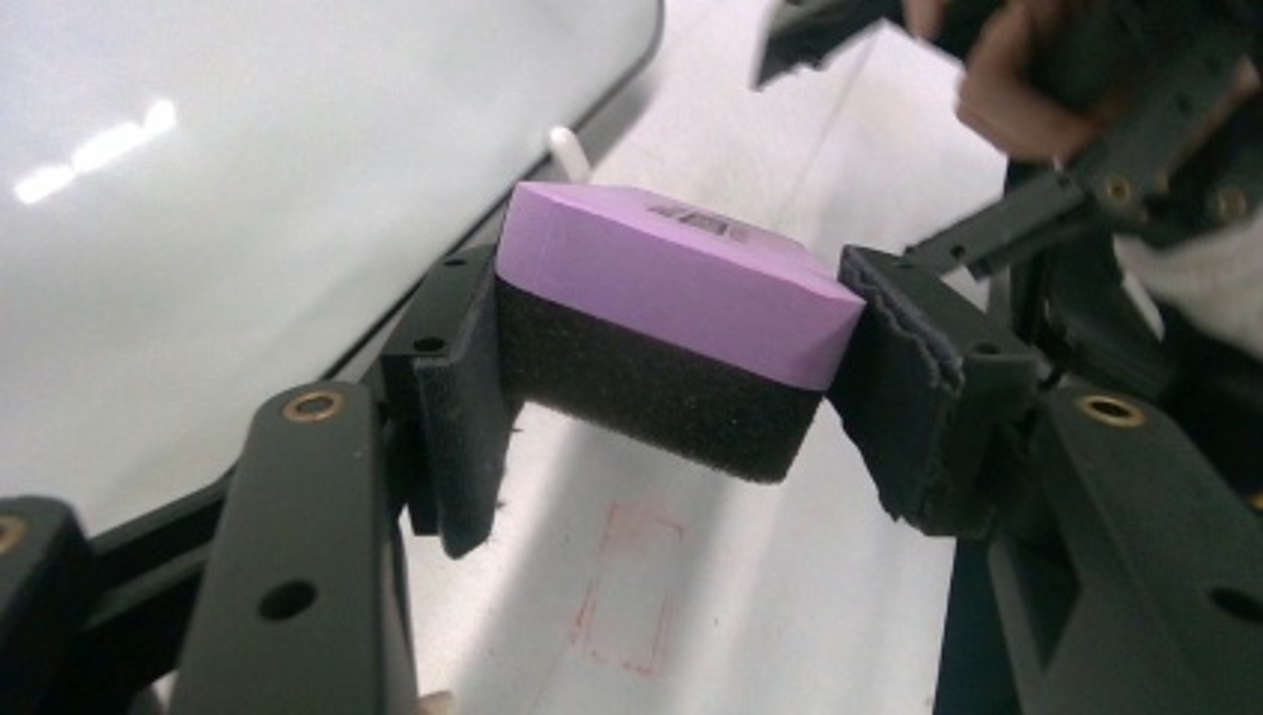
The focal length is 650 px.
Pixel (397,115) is 2 inches above the table.
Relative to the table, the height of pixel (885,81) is 0 inches.
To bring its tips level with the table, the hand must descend 4 inches.
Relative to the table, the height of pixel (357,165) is 2 inches.
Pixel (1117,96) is 5 inches above the table.
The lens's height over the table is 7 inches.
